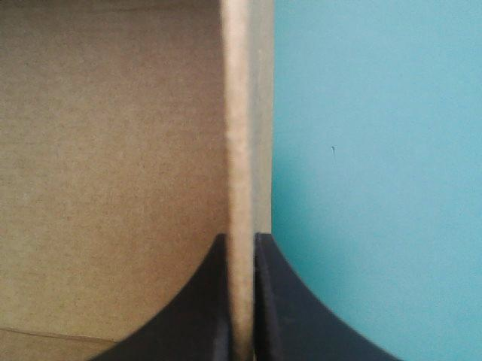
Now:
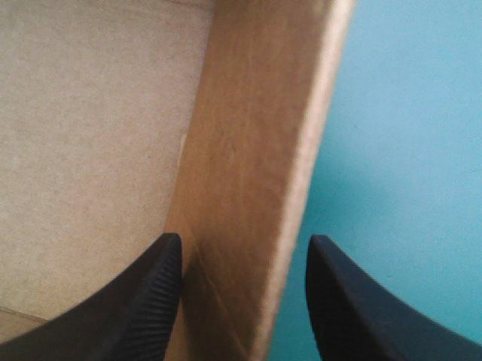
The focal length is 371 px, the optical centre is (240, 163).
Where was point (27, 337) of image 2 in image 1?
on the gripper
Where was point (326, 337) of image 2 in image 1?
on the gripper
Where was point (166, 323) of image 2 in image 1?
on the gripper
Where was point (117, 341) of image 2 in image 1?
on the gripper
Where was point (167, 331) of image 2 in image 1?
on the gripper
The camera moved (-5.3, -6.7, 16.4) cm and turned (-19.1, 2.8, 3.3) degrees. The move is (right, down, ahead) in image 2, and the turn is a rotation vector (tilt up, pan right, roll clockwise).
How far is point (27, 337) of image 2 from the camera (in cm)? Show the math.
Match in image 1: it moves with the camera, so can't triangulate
Estimated depth ≈ 6.5 cm
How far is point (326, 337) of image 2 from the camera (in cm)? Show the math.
Match in image 1: it moves with the camera, so can't triangulate
Estimated depth ≈ 9.9 cm
